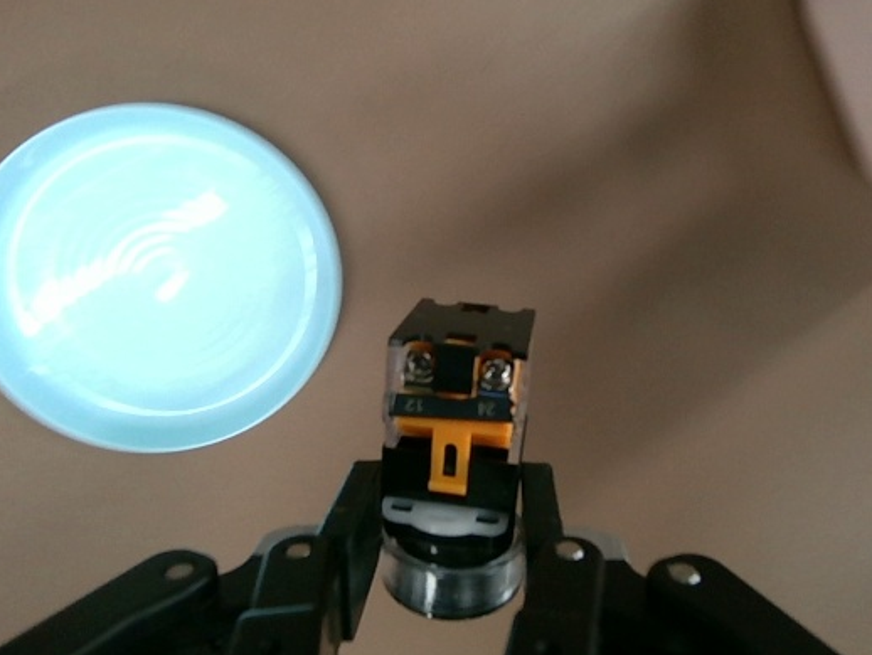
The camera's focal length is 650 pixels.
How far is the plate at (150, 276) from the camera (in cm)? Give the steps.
Real size ≈ 18.6 cm
Edge pixels: (148, 105), (148, 452)
Apparent size = 452 − 105 = 347 px
Distance from the camera = focal length × real size ÷ apparent size = 650 × 18.6 ÷ 347 = 34.8 cm
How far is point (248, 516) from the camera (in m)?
0.39
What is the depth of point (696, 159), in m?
0.43
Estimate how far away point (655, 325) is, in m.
0.44
